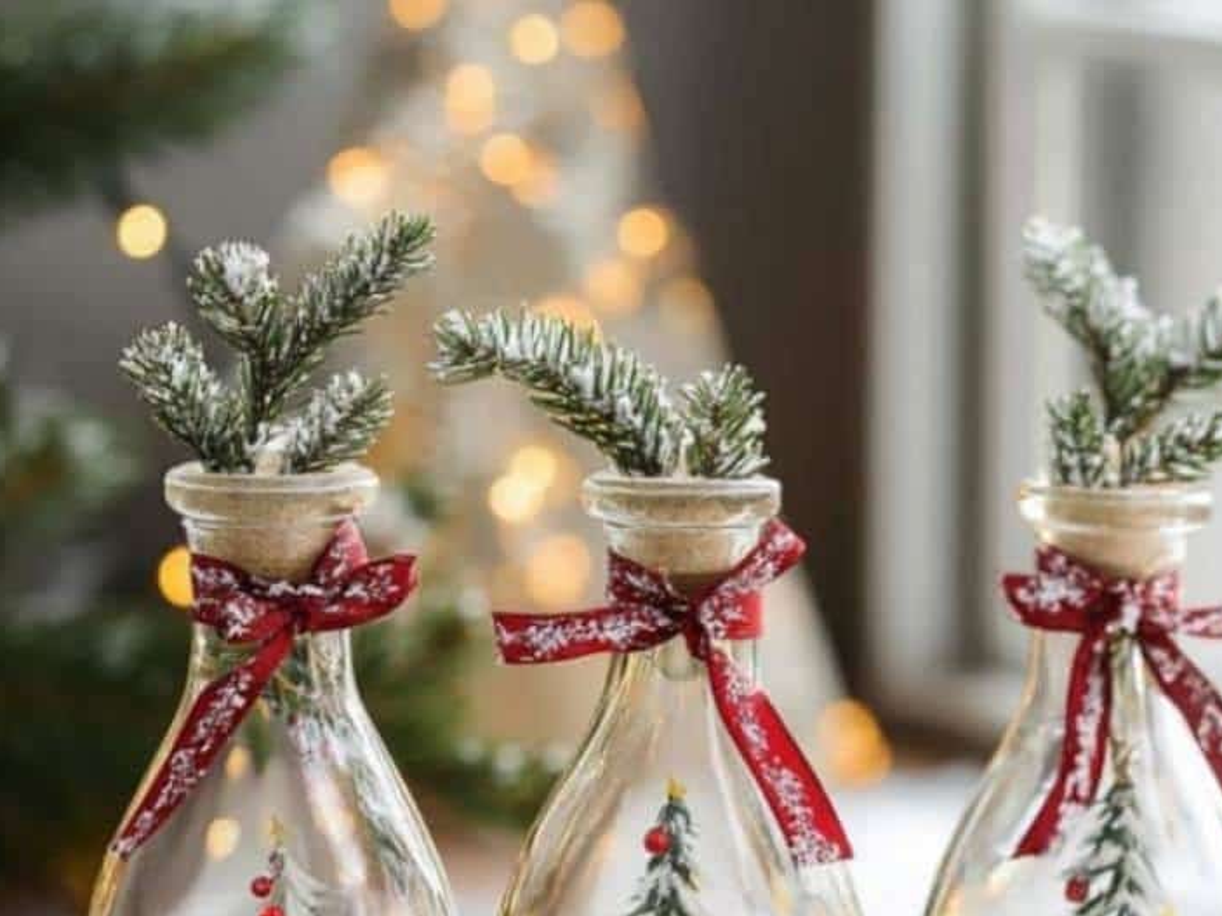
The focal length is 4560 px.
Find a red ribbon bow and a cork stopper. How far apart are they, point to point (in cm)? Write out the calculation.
Red ribbon bow: at (706, 638), depth ≈ 103.9 cm
Cork stopper: at (266, 515), depth ≈ 102.4 cm
Difference in the image plane ≈ 10.3 cm
Depth difference = 103.9 − 102.4 = 1.5 cm
Straight-line distance = √(difference in the image plane² + depth difference²) = √(10.3² + 1.5²) = 10.4 cm
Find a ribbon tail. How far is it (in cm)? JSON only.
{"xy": [200, 743], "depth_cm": 103.9}
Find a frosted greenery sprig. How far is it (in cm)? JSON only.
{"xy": [609, 395], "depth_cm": 102.5}
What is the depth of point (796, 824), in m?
1.048
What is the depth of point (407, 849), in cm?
105.8
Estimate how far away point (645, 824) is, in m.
1.050
